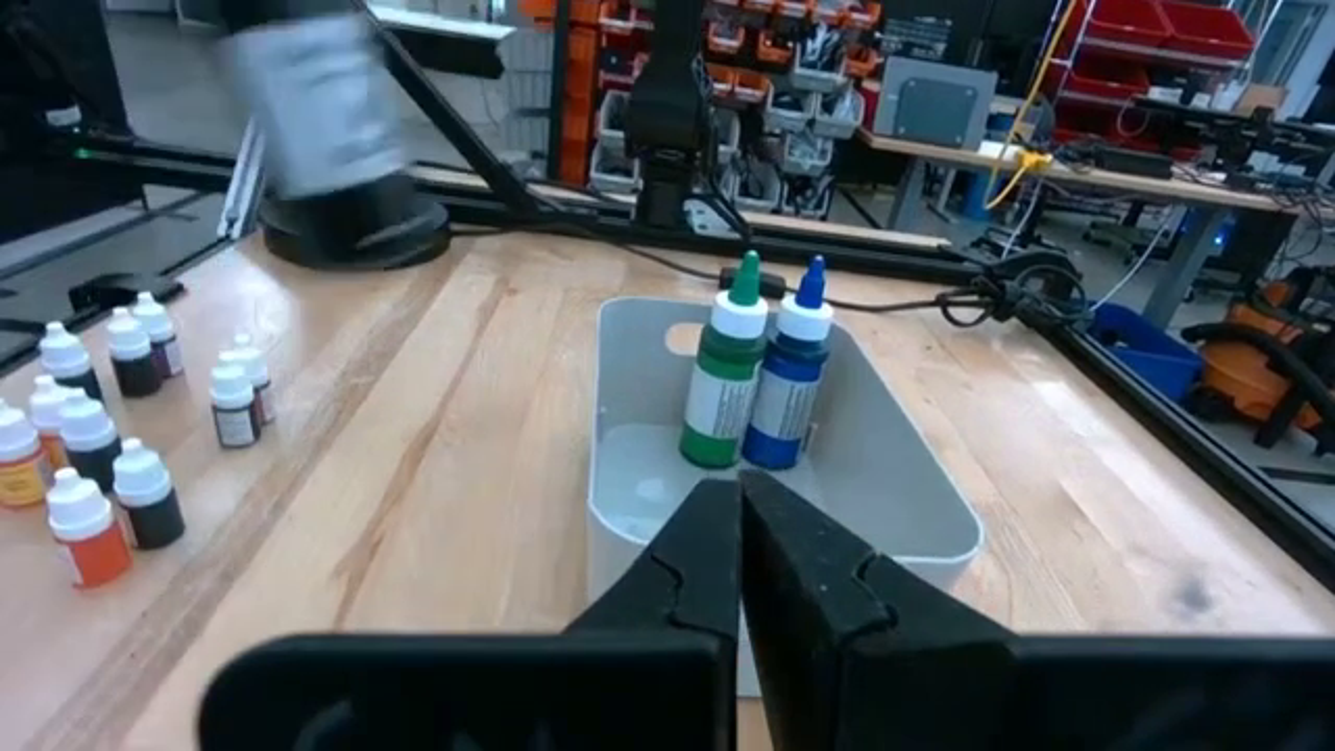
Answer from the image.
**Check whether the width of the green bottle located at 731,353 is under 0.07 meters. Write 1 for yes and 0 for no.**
1

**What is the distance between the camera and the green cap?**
Approx. 0.329 meters.

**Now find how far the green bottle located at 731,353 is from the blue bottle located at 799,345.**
Approx. 0.036 meters.

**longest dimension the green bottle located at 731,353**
Approx. 0.116 meters.

